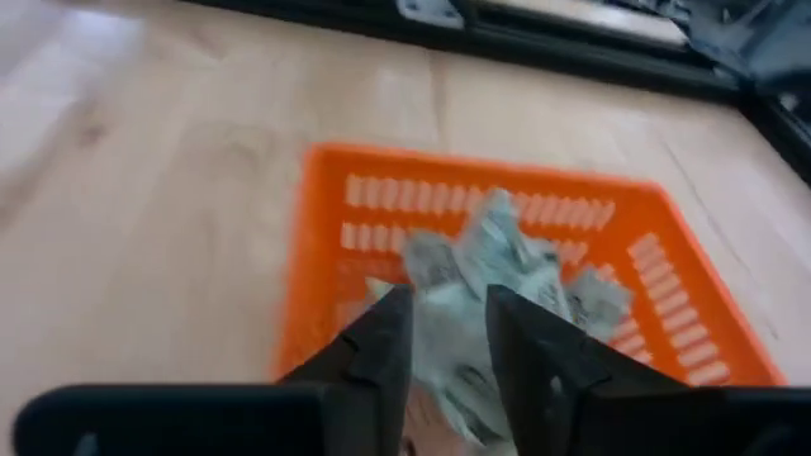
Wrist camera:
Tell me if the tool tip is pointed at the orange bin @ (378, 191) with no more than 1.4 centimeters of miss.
nope
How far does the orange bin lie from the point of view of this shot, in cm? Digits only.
16
